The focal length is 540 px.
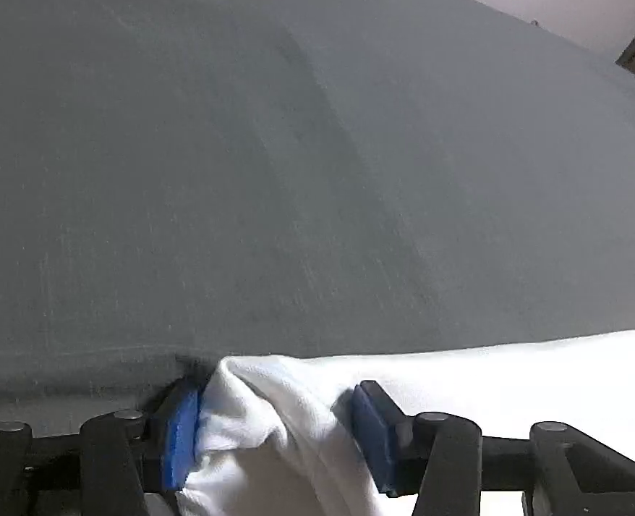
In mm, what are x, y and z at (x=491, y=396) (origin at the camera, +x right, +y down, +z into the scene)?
(63, 50, 182)

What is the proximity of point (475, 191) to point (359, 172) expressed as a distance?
0.075 metres

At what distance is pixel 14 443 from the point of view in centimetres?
8.2

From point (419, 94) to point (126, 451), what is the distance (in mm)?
293

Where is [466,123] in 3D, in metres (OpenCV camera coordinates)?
(0.095, -0.085, 0.327)

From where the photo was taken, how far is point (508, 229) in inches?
10.82

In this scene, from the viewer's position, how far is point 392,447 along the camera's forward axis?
107 mm

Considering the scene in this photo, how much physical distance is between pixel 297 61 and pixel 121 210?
6.06 inches

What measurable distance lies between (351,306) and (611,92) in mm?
553

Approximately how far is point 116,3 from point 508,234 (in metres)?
0.246

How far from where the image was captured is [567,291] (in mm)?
265

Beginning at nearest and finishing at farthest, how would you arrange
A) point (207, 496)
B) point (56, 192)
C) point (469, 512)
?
1. point (469, 512)
2. point (207, 496)
3. point (56, 192)

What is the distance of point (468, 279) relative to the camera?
23.5cm

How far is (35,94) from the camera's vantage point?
0.643ft

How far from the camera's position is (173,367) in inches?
6.11

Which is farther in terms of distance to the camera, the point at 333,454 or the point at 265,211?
the point at 265,211

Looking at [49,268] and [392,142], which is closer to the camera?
[49,268]

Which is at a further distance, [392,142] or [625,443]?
[392,142]

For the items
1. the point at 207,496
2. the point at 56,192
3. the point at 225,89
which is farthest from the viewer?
the point at 225,89

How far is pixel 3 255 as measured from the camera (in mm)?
151

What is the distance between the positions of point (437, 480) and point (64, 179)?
0.161m

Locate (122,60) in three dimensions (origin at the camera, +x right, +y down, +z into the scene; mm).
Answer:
(-91, -94, 231)

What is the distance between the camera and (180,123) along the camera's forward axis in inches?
8.66
